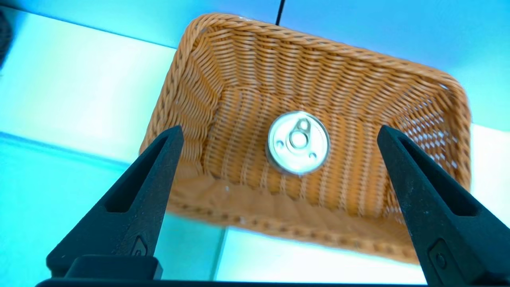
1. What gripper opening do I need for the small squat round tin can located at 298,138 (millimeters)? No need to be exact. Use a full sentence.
The estimated width of the small squat round tin can located at 298,138 is 68 mm.
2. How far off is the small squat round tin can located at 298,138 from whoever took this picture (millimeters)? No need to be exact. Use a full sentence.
Along the camera's viewing axis, the small squat round tin can located at 298,138 is 280 mm out.
